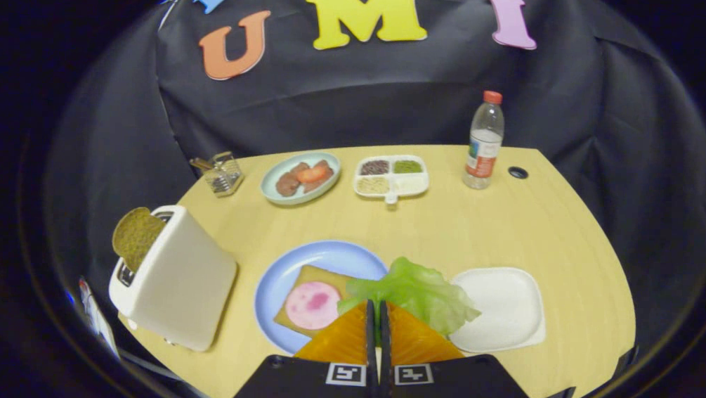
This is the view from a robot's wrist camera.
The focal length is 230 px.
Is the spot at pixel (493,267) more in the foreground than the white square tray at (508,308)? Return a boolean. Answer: false
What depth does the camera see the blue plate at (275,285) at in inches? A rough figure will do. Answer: Along the camera's viewing axis, the blue plate at (275,285) is 12 inches out.
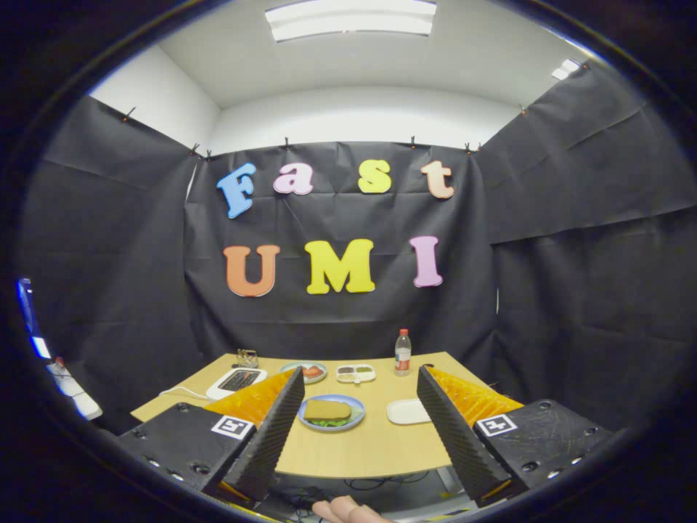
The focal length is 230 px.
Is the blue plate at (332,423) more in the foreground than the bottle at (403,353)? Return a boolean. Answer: true
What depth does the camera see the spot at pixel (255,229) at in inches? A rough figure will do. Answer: Along the camera's viewing axis, the spot at pixel (255,229) is 48 inches out.
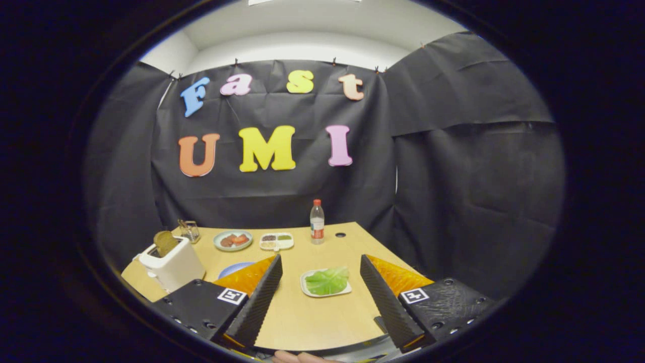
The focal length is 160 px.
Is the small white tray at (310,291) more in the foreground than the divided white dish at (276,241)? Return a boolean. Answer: true
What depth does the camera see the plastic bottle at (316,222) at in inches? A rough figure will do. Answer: Along the camera's viewing axis, the plastic bottle at (316,222) is 26 inches out.
